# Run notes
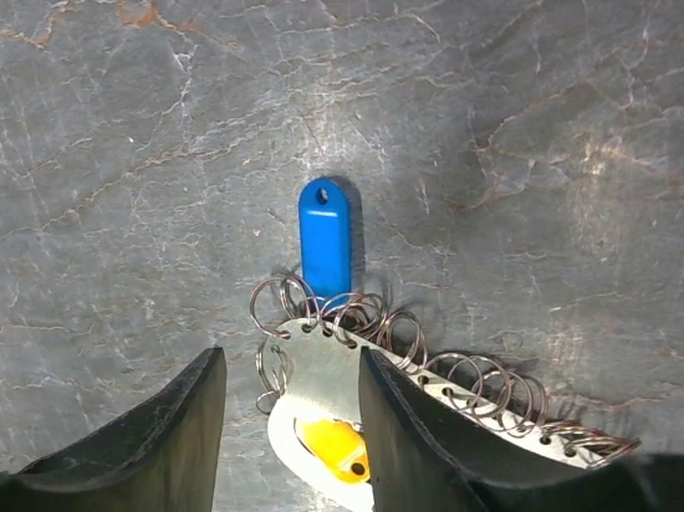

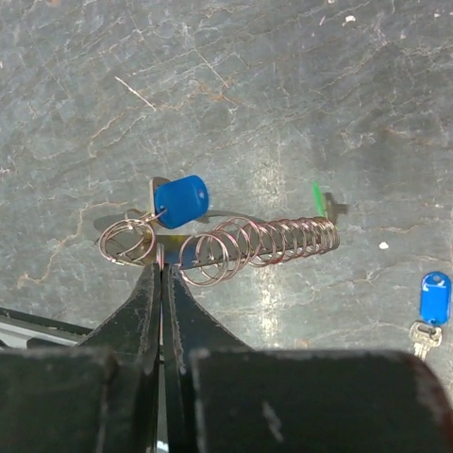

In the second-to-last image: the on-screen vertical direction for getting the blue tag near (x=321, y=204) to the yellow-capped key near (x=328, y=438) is down
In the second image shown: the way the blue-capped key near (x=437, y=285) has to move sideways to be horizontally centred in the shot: left.
